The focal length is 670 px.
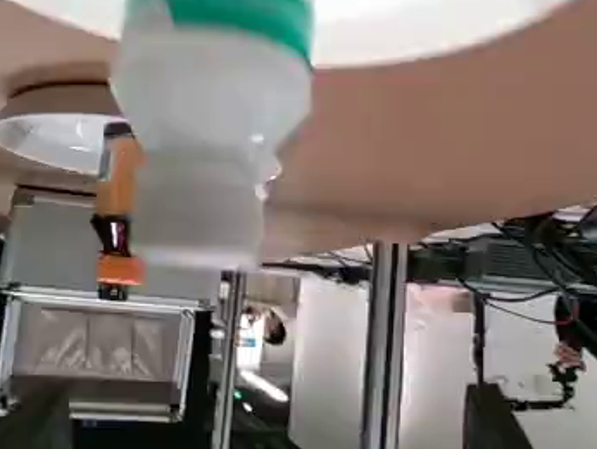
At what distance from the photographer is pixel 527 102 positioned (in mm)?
329

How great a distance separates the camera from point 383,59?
23.3 cm

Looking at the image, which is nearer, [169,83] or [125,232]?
[169,83]

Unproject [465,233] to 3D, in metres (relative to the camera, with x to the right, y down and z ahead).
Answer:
(0.233, 0.012, 0.936)

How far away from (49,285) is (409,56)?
0.630 meters

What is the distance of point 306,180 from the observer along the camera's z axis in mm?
586

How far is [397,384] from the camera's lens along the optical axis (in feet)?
3.040

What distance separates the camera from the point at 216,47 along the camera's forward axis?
13.0 cm

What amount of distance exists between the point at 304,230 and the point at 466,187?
0.421m

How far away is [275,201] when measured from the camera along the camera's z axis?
711 millimetres

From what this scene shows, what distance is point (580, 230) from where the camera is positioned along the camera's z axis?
65.3 centimetres

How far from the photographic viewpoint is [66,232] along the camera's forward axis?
768 mm

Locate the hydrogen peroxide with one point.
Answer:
(214, 30)

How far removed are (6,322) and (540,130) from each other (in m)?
0.780

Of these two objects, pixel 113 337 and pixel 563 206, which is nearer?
pixel 563 206

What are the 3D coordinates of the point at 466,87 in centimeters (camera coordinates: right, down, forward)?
(8.1, -6.6, 31.6)

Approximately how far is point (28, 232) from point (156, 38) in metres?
0.683
